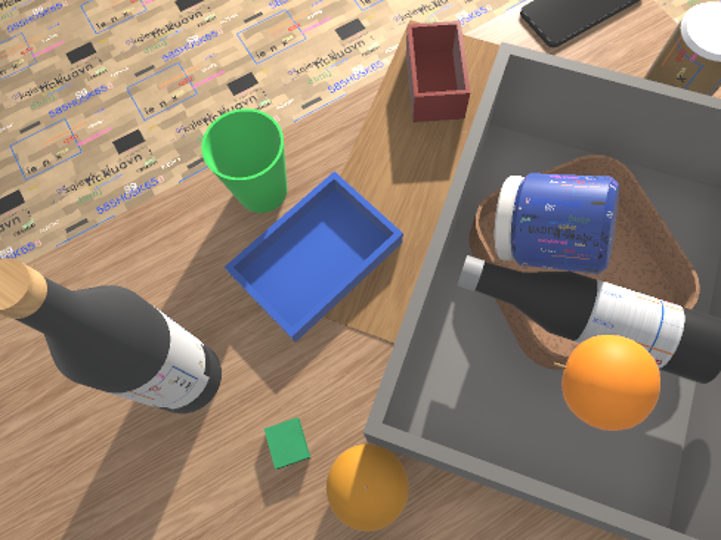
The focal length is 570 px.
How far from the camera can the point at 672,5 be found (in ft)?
6.142

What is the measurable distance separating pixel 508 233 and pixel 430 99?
8.43 inches

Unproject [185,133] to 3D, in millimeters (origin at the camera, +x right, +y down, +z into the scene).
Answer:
(-538, -418, 1781)

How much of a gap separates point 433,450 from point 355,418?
0.472ft

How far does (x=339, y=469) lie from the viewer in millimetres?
501

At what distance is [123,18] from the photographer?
76.63 inches

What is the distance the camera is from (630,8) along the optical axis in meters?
0.734

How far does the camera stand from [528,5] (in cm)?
73.2

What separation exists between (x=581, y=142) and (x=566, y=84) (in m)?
0.093

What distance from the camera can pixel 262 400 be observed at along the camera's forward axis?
1.913 feet

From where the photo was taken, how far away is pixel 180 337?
483mm

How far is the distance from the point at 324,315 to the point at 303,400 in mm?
91

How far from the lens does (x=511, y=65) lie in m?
0.582

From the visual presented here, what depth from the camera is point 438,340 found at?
1.944 ft

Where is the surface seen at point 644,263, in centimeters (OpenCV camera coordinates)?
(30.2, -0.7, 60.9)

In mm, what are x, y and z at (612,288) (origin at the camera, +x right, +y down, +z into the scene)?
(222, 17, 505)
